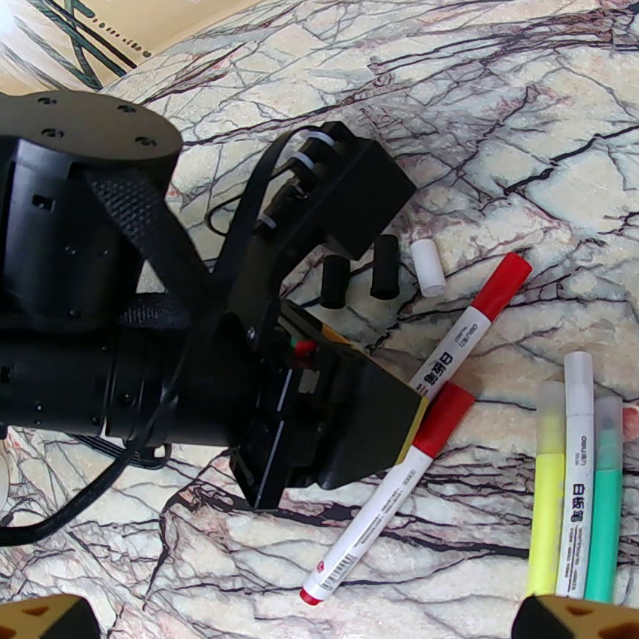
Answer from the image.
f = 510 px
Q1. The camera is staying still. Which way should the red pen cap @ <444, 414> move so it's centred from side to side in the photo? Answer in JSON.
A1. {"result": "left"}

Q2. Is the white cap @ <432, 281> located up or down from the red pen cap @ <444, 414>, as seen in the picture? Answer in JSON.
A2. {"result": "up"}

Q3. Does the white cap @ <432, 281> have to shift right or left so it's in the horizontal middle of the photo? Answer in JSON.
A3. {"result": "left"}

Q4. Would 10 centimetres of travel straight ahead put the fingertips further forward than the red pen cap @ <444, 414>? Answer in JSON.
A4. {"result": false}

